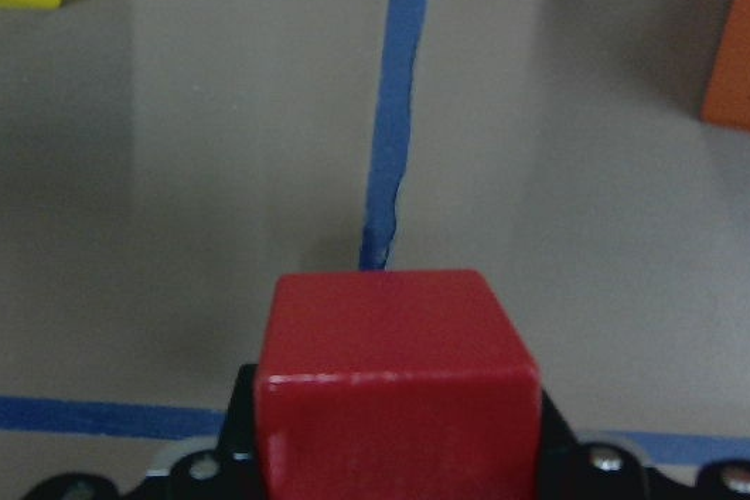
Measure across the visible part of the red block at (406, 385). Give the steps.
Actual span ≈ 5.0 cm
Opposite edges: (255, 385), (539, 385)
Apparent span = 539 - 255 = 284 px
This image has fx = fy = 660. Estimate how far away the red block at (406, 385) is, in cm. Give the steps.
Distance = focal length · actual span / apparent span = 660 · 5.0 / 284 = 11.6 cm
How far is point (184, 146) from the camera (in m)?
0.173
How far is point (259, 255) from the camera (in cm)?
17.8
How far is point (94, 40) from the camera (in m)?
0.167
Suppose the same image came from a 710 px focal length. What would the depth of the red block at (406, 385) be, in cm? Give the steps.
Distance = focal length · actual span / apparent span = 710 · 5.0 / 284 = 12.5 cm
